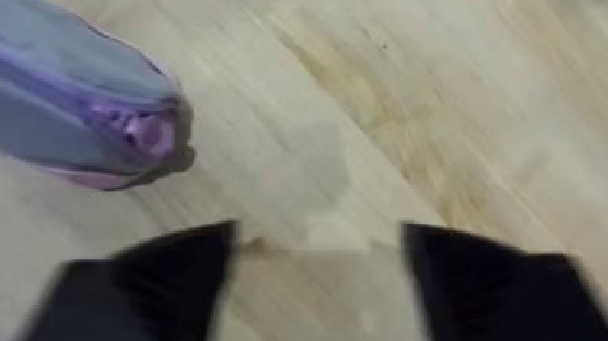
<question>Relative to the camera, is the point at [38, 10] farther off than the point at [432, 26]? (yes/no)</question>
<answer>no</answer>
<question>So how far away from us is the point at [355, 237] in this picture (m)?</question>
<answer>0.339m</answer>
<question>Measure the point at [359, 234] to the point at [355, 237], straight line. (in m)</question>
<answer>0.003m</answer>
